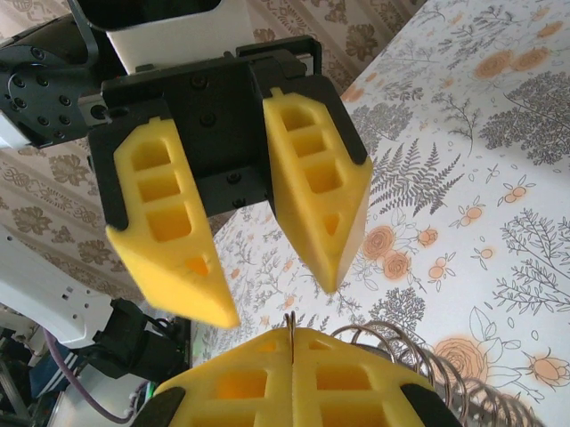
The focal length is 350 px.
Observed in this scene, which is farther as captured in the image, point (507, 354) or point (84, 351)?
point (84, 351)

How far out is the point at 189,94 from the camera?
0.417 feet

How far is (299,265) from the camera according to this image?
446 mm

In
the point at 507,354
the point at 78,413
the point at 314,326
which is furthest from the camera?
the point at 78,413

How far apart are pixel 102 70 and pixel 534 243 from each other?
0.988 ft

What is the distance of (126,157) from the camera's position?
0.336ft

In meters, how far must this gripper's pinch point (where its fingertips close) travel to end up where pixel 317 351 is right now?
0.019

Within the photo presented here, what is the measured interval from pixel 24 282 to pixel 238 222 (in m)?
0.355

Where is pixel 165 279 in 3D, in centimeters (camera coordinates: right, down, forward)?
(-3.2, 1.7, 9.0)

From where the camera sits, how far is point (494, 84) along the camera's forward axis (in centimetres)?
36.7

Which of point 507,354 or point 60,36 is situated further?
point 507,354

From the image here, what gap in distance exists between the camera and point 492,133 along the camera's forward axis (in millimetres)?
333

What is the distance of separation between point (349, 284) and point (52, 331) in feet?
1.191

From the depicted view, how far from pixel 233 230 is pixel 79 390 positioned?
1.115ft

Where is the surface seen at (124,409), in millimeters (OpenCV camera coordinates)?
(-273, 329, 574)

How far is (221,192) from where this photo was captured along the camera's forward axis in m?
0.157

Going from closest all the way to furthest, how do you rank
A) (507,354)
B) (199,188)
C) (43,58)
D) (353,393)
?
(353,393), (199,188), (43,58), (507,354)

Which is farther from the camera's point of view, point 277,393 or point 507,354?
point 507,354

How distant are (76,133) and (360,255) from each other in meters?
0.281

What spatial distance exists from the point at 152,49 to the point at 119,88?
0.090ft

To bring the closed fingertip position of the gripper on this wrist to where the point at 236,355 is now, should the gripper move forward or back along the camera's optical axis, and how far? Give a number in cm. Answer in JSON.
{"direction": "back", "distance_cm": 1.8}

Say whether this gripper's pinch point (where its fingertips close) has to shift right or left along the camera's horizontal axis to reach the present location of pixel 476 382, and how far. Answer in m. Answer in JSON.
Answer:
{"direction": "right", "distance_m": 0.123}

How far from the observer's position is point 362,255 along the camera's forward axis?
1.222 ft

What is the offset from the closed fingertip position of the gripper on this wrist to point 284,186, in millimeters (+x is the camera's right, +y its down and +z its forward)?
(-2, -45, 24)

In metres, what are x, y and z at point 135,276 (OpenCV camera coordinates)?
(-0.042, 0.017, 0.096)

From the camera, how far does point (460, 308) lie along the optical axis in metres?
0.261

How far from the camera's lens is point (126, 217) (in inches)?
3.67
